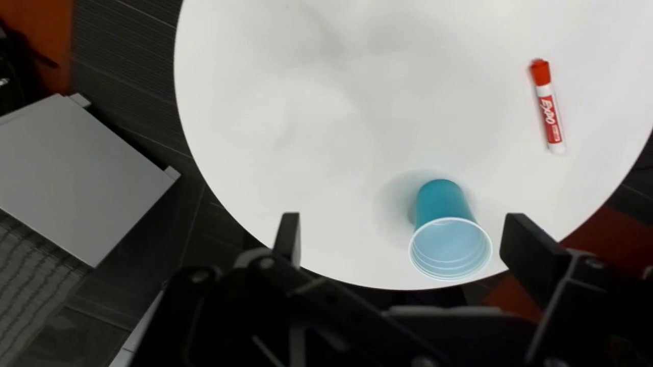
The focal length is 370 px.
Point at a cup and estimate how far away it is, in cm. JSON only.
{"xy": [450, 241], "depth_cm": 50.2}
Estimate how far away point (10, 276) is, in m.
1.061
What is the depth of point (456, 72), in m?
0.451
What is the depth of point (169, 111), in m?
1.345
